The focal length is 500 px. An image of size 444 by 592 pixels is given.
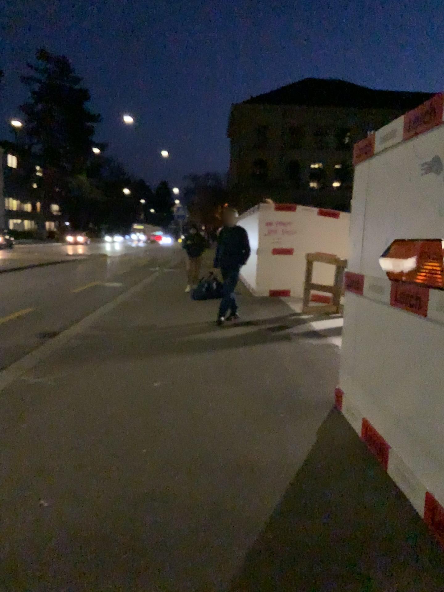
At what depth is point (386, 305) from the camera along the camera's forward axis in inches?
117

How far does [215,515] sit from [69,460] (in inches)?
41.5

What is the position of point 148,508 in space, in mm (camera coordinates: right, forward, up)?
(-362, 2467, -1087)

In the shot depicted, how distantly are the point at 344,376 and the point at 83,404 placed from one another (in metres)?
2.05

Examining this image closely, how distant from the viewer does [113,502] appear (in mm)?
2529

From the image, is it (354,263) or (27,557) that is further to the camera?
(354,263)

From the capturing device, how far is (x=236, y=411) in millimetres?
3867

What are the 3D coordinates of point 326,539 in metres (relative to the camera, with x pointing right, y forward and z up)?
(0.48, 2.28, -1.14)

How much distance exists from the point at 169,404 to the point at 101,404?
0.53m

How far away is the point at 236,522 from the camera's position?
7.78 feet

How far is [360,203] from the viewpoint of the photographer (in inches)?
138

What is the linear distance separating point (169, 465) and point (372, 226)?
2080 millimetres

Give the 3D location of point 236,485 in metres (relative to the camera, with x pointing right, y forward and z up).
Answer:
(0.08, 2.72, -1.07)

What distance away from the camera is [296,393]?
4340 millimetres

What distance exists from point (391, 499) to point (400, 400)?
53 cm

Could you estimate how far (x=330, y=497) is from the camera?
104 inches

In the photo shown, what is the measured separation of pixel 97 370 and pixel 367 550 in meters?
3.36

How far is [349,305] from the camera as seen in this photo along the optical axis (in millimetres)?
3676

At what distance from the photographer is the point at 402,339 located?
2777 millimetres
